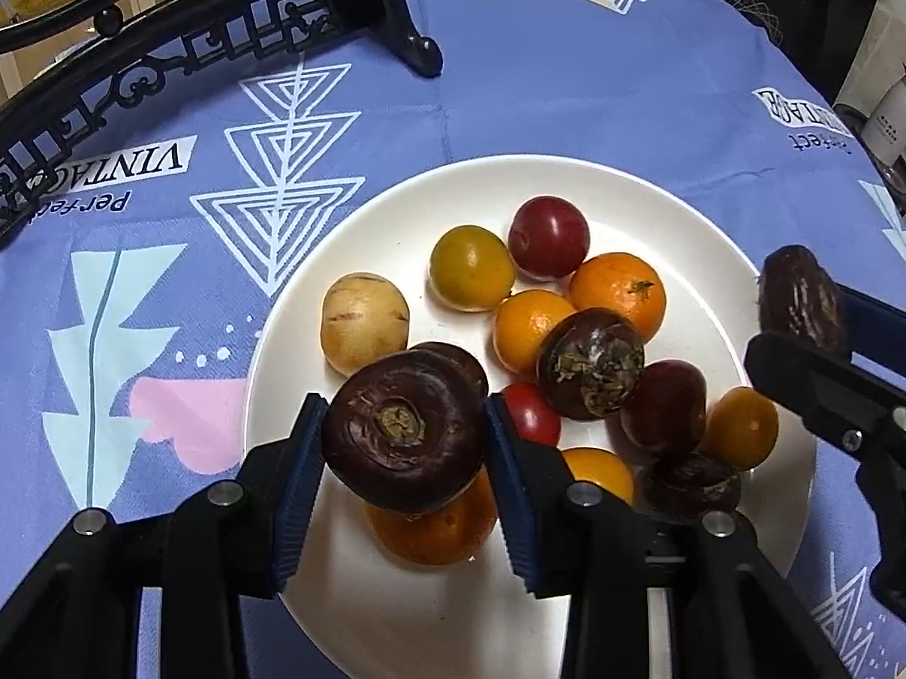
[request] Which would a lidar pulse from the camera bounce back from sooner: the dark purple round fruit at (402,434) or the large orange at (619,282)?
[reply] the dark purple round fruit
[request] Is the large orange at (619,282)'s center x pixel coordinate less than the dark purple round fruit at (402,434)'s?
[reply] no
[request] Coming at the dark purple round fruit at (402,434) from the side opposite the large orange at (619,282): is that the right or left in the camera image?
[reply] left
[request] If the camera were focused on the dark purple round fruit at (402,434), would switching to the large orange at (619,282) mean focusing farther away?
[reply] yes
